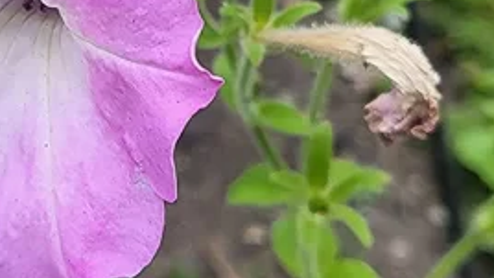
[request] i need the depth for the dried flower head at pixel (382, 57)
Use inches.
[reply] 11.7
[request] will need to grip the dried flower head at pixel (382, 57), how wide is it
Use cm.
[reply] 1.4
